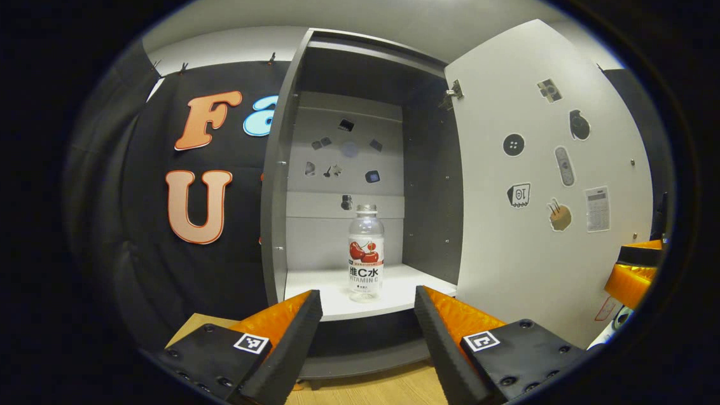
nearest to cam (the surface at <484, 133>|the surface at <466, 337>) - the surface at <466, 337>
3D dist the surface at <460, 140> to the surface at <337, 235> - 42.7 cm
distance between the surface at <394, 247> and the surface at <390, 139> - 39.9 cm
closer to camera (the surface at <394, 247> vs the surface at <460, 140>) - the surface at <460, 140>
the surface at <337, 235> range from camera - 58.2 cm
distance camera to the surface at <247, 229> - 64.3 cm
